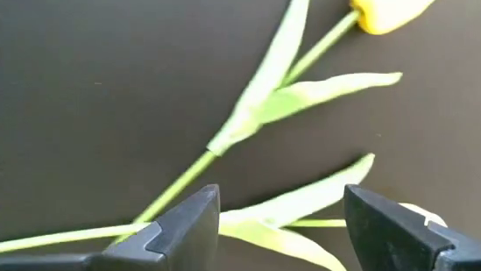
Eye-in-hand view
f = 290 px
**Suppose the picture is rotated 360 degrees. Which side of the gripper would the green stem near (x=112, y=231) then be on, left or right?**
Left.

**If objects were handed over in order from the top of the image to the bottom, which of the yellow tulip near (x=389, y=7) or the green stem near (x=112, y=231) would be handed over first?**
The yellow tulip.

**Cutting a strip off one side of this photo to lose the yellow tulip near (x=389, y=7) but keep the green stem near (x=112, y=231), which side should I cut, right or left?**
Right.

**If rows were numbered upward starting from the bottom edge, which of the yellow tulip near (x=389, y=7) or the green stem near (x=112, y=231) would be in a higher-numbered row?**
The yellow tulip.

